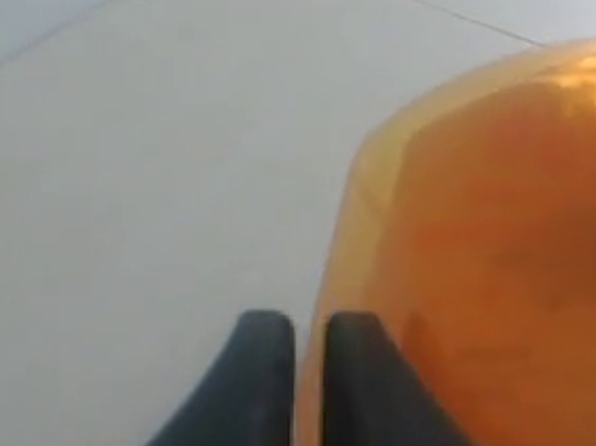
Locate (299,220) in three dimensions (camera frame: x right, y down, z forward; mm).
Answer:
(0, -1, 425)

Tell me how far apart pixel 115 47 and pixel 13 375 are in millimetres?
211

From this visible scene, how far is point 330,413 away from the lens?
94 millimetres

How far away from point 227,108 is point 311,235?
0.093 metres

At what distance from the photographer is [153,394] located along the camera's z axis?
0.346 m

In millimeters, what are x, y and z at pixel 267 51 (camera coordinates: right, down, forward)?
(-16, -88, 527)

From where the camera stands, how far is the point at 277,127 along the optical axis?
0.475 metres

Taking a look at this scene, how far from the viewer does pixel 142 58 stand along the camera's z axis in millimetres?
504

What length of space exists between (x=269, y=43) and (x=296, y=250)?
0.160m

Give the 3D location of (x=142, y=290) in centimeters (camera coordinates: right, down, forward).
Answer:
(-5.6, 2.4, 38.2)

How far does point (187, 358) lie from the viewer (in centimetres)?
36.0

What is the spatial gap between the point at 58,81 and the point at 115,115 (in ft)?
0.117

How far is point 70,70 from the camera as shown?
1.590ft

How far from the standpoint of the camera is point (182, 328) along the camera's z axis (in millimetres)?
370

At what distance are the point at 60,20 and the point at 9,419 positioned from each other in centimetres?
23.3

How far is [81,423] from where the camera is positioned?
0.333m

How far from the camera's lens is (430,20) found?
57.9cm
